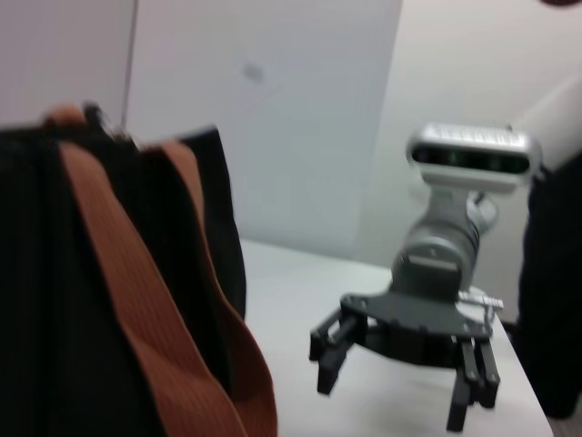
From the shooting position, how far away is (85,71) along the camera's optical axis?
828mm

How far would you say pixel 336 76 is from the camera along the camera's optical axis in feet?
2.973

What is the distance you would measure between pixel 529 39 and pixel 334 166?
4.856 ft

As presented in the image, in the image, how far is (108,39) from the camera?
863mm

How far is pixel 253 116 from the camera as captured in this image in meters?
0.917

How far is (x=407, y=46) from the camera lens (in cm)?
208.0

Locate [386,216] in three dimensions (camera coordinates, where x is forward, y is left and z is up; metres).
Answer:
(2.232, -0.407, 0.019)

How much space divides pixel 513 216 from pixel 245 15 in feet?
5.537

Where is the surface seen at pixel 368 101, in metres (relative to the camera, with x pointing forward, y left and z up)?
(0.920, -0.139, 0.198)

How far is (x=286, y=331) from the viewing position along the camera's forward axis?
619 millimetres

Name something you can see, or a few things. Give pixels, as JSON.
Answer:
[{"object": "bag", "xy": [27, 273]}]

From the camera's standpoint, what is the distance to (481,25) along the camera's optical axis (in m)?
2.047

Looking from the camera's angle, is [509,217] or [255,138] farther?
[509,217]

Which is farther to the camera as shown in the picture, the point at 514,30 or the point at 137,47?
the point at 514,30

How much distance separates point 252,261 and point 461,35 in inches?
62.06

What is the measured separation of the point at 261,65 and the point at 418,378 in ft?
1.835

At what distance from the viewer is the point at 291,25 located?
0.881m

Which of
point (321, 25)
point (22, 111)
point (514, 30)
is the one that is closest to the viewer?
point (22, 111)
